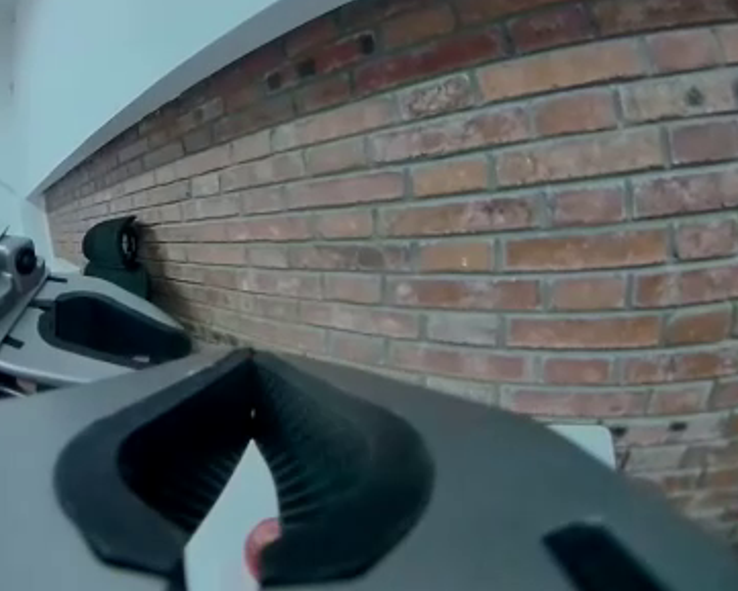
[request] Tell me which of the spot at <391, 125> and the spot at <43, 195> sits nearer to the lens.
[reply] the spot at <391, 125>
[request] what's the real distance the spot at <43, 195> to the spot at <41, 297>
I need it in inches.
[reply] 91.1in
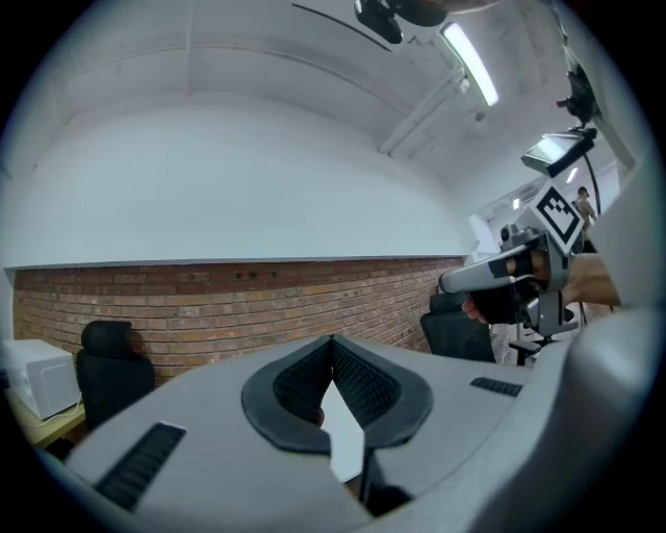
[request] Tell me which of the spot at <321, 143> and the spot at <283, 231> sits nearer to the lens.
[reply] the spot at <283, 231>
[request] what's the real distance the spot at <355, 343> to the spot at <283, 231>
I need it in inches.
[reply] 29.9in
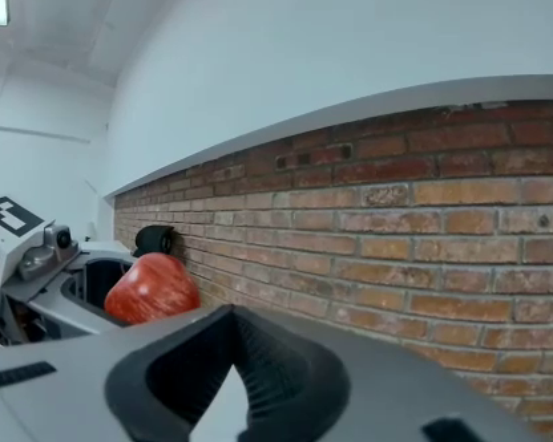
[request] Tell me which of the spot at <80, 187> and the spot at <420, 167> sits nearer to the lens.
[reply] the spot at <420, 167>
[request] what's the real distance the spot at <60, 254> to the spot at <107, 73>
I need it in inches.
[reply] 115.9in
